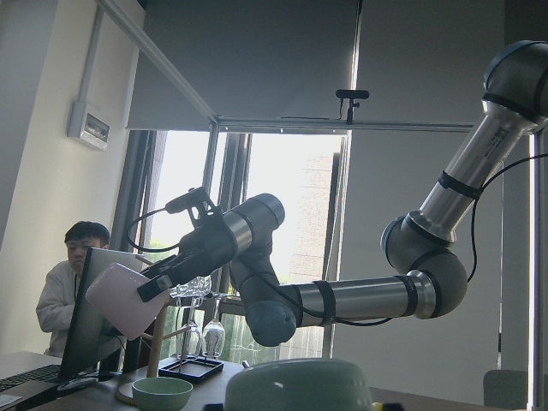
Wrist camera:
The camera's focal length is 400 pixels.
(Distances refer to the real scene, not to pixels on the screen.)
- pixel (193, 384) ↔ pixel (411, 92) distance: 2.30 m
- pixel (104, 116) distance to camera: 2.83 m
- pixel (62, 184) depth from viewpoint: 2.59 m
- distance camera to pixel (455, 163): 0.75 m
